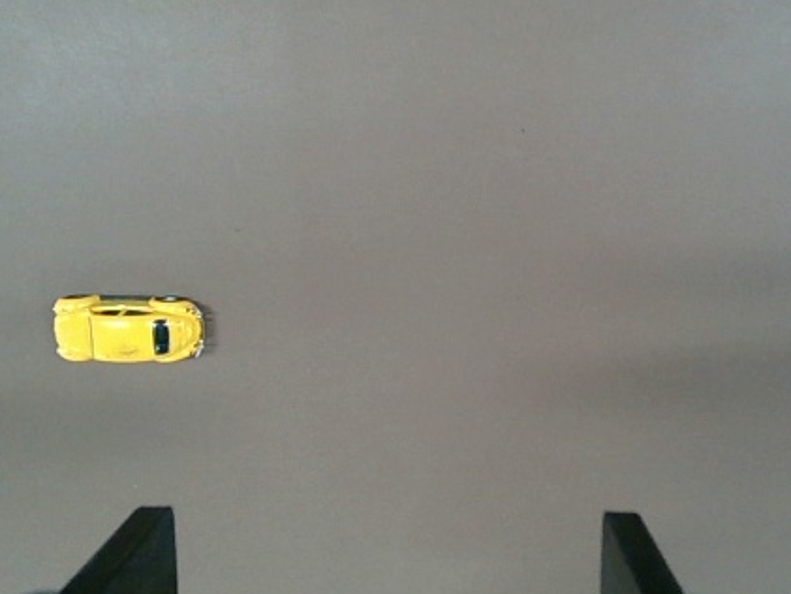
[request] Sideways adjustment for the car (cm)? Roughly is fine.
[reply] 20 left
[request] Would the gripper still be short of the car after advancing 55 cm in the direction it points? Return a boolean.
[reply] False
